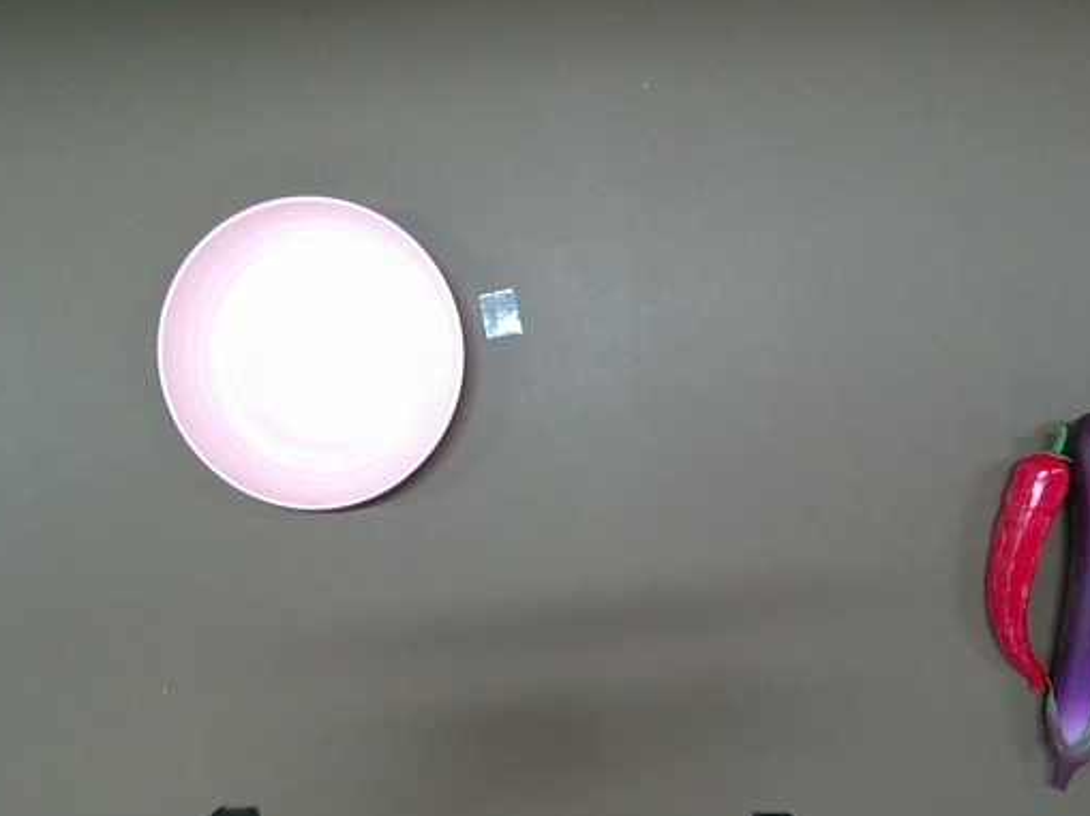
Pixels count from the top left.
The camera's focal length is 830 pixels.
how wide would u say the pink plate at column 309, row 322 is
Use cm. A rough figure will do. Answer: About 20 cm.
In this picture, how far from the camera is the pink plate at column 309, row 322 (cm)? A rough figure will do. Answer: About 55 cm.
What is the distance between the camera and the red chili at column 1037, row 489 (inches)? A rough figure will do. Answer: About 21 in.
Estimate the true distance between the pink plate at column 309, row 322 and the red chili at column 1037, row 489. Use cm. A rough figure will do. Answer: About 48 cm.
